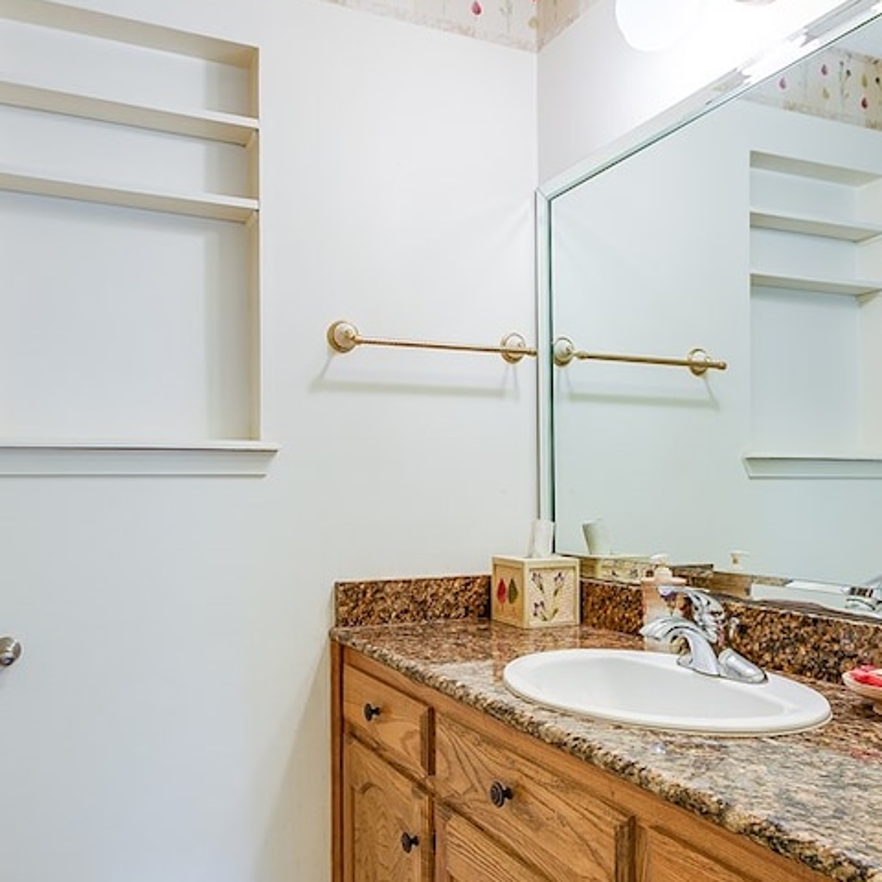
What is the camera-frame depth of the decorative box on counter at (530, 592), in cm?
183.6
